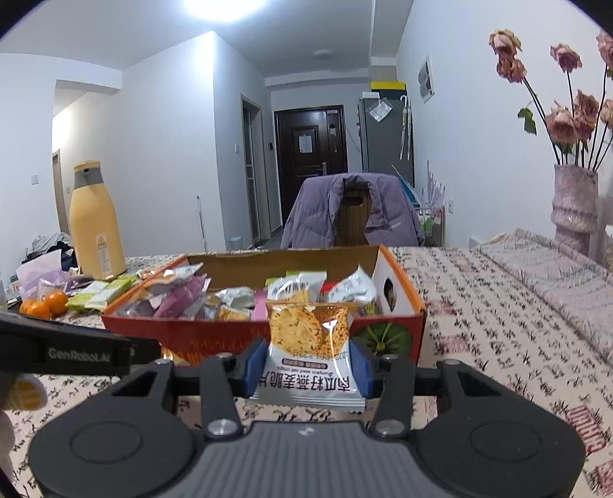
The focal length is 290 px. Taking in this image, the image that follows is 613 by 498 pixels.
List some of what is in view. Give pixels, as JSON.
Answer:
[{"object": "box", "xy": [264, 333]}]

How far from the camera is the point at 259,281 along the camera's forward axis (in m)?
0.46

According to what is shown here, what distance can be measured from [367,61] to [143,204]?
3.65 meters

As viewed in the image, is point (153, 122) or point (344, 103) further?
point (344, 103)

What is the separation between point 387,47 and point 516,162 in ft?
9.39

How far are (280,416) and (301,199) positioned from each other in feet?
3.71

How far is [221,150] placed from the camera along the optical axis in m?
2.67

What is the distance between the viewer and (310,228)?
122.1cm

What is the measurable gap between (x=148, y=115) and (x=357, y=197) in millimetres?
2757

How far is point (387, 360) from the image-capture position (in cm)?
9.4

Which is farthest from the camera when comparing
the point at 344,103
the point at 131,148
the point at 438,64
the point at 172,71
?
the point at 344,103

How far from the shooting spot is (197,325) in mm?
234

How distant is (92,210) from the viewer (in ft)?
1.77

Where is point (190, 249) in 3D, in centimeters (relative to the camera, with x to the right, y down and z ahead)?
(-127.8, -30.1, 292.7)

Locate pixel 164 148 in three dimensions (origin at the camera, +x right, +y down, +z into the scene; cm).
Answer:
(-154.2, -137.5, 256.3)

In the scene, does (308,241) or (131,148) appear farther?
(131,148)

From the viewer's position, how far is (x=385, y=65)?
287.0 centimetres

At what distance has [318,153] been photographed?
4473 millimetres
